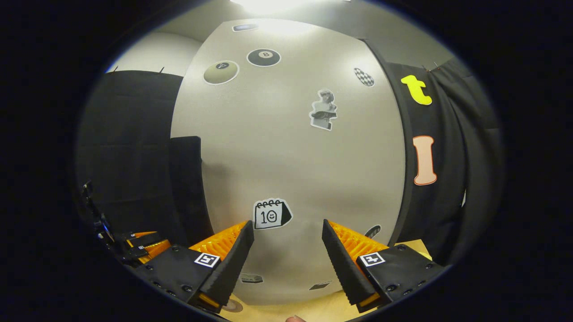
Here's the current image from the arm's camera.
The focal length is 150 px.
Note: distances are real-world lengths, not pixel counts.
1. Distance of pixel (320, 198) relative to pixel (377, 156)?
114 mm
2. Give me the range from the camera to pixel (366, 256).
62 mm
3. Pixel (389, 168) — depth?
190 mm
4. Which one is closer to the lens, pixel (233, 236) or pixel (275, 238), in this image?
pixel (233, 236)
5. Determine whether pixel (320, 198) is positioned at a distance of less than 380 mm from the camera.
yes
6. Tell me the distance from the viewpoint to pixel (377, 156).
181 mm
